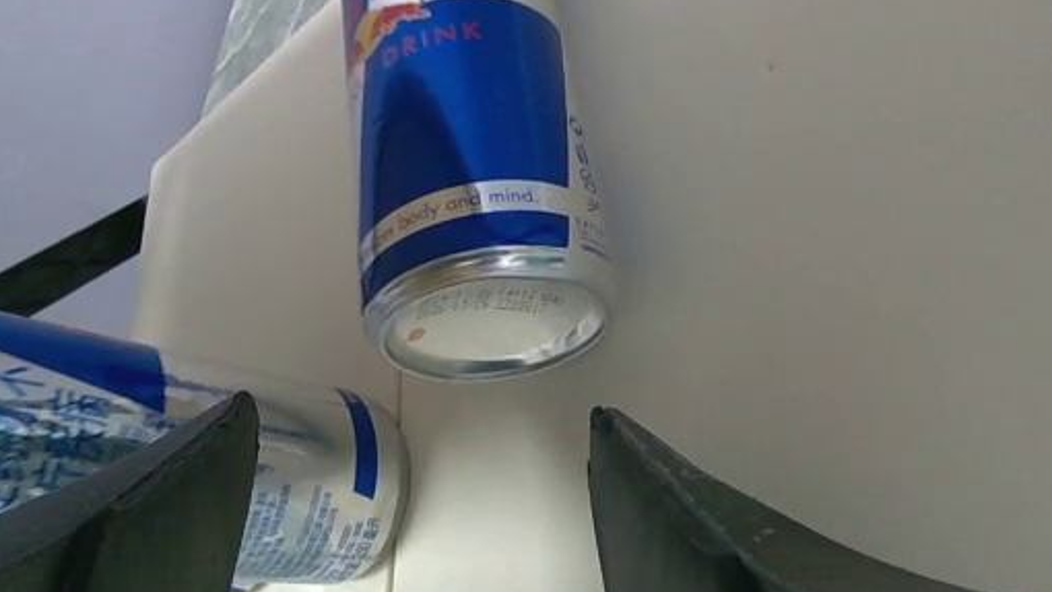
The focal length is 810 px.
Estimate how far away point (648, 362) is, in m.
0.16
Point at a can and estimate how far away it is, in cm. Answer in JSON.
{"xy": [485, 267], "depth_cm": 14.5}
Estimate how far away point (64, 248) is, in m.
0.42
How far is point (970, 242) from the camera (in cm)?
12.1
